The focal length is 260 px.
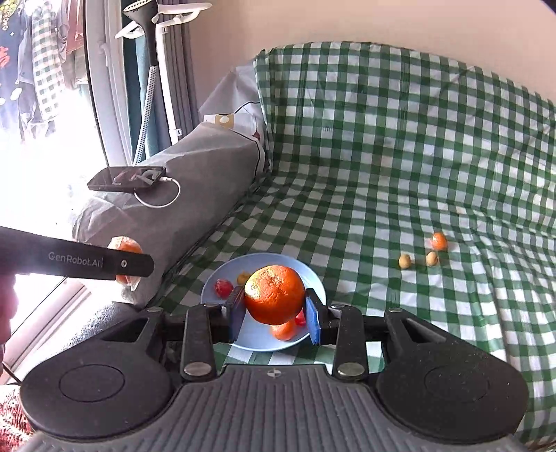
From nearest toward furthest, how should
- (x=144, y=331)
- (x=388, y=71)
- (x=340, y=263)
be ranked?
(x=144, y=331) → (x=340, y=263) → (x=388, y=71)

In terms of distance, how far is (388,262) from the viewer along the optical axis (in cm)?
48.3

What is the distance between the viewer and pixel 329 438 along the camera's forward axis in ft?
0.119

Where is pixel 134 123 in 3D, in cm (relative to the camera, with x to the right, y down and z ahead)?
(-56.4, -43.6, 86.6)

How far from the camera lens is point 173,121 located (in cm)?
83.7

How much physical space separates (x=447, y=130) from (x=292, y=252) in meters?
0.555

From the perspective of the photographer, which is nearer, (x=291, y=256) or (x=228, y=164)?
(x=291, y=256)

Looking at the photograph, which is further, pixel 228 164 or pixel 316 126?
pixel 316 126

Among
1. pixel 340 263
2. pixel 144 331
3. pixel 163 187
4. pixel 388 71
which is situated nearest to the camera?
pixel 144 331

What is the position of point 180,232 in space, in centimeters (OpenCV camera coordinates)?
(-16.7, 0.0, 43.7)

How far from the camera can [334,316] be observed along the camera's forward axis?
9.9 cm

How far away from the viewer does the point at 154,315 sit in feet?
0.277

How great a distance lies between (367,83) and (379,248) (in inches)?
17.93

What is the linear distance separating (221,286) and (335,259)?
8.93 inches

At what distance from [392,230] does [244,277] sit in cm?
35.4

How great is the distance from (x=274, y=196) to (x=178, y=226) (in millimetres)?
307

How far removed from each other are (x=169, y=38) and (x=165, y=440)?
3.615ft

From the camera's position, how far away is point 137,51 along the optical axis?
2.275 feet

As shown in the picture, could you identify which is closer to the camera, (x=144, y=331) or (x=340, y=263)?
(x=144, y=331)

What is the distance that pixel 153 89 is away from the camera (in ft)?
2.283

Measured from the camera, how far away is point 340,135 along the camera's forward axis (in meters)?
0.689

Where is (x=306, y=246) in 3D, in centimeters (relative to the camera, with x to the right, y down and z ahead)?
(6.4, 2.8, 52.8)

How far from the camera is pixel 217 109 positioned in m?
0.782
